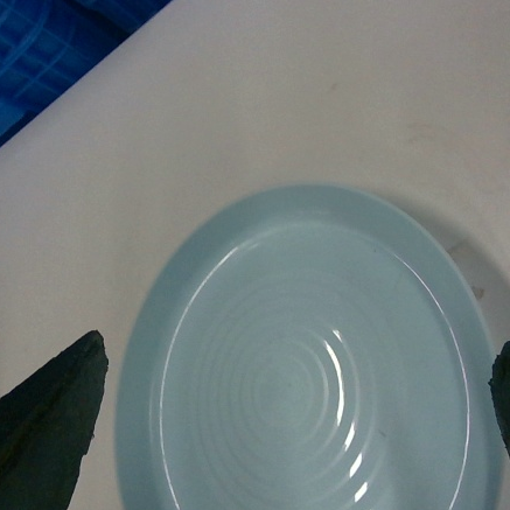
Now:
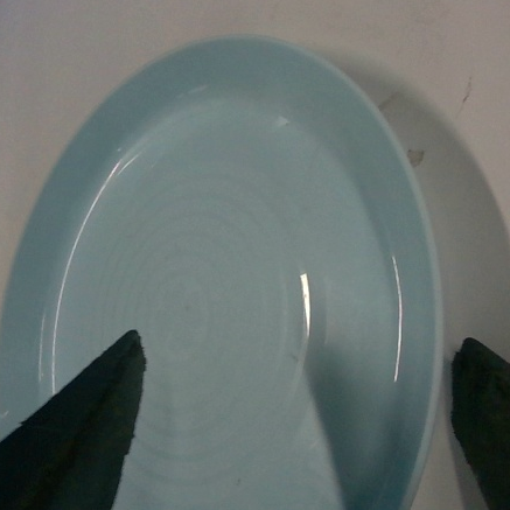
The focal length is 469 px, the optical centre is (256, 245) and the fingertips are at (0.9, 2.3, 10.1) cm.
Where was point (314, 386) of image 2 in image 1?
[399, 459]
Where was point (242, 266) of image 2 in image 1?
[338, 356]
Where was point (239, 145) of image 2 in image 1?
[334, 261]
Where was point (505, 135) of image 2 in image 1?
out of view
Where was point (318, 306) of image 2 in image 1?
[401, 396]
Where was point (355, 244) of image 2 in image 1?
[431, 352]
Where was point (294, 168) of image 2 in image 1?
[381, 287]
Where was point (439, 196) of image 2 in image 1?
[495, 325]
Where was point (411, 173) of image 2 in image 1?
[476, 303]
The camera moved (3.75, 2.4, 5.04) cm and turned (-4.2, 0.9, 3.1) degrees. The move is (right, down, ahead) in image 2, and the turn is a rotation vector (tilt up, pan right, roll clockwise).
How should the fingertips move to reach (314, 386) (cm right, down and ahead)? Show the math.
In image 1: (399, 459)
Lens distortion: small
Without the rotation = (399, 459) rotated by (4.2, -0.9, -3.1) degrees = (397, 410)
Parallax in x = 397 - 314 = 83 px
Pixels from centre = 397 - 256 = 141 px
Depth = (focal length * move right - pixels from centre * move ahead) / parallax = (469 * 3.75 - 141 * 5.04) / 83 = (1758.75 - 710.64) / 83 = 1048.11 / 83 = 12.6 cm
Right of the camera = (x - centre x) * depth / focal length = (314 - 256) * 12.6 / 469 = 1.6 cm
Down from the camera = (y - centre y) * depth / focal length = (386 - 245) * 12.6 / 469 = 3.8 cm
Offset = (right, down, depth) - fingertips = (1.6, 3.8, 12.6) - (0.9, 2.3, 10.1) = (0.7, 1.5, 2.5) cm
Between the fingers? no
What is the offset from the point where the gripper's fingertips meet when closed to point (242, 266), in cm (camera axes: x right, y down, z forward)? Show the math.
In image 1: (338, 356)
Lens distortion: small
Without the rotation = (338, 356) rotated by (4.2, -0.9, -3.1) degrees = (334, 316)
Parallax in x = 334 - 242 = 92 px
Pixels from centre = 334 - 256 = 78 px
Depth = (focal length * move right - pixels from centre * move ahead) / parallax = (469 * 3.75 - 78 * 5.04) / 92 = (1758.75 - 393.12) / 92 = 1365.63 / 92 = 14.8 cm
Right of the camera = (x - centre x) * depth / focal length = (242 - 256) * 14.8 / 469 = -0.4 cm
Down from the camera = (y - centre y) * depth / focal length = (266 - 245) * 14.8 / 469 = 0.7 cm
Offset = (right, down, depth) - fingertips = (-0.4, 0.7, 14.8) - (0.9, 2.3, 10.1) = (-1.3, -1.6, 4.7) cm
Between the fingers? no
